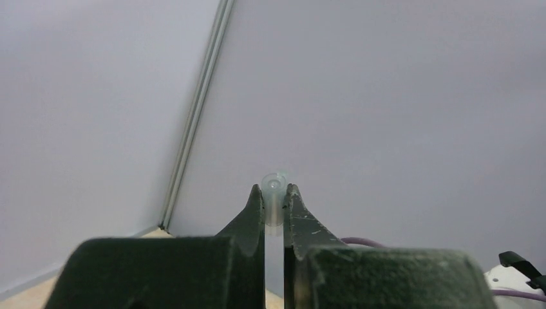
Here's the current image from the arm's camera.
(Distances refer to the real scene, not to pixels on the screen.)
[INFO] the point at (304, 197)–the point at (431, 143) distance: 358mm
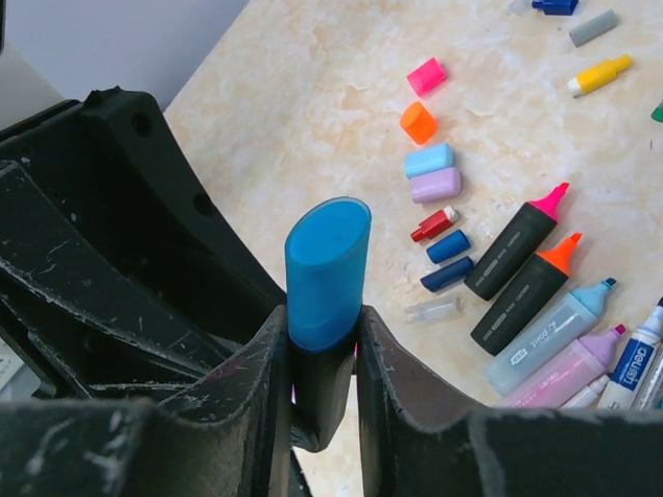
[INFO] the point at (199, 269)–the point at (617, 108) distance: 311mm
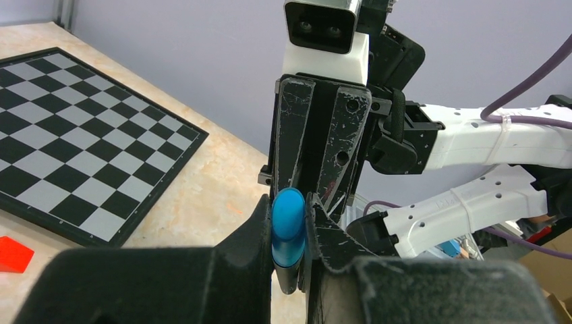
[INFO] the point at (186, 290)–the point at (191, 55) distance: 726mm
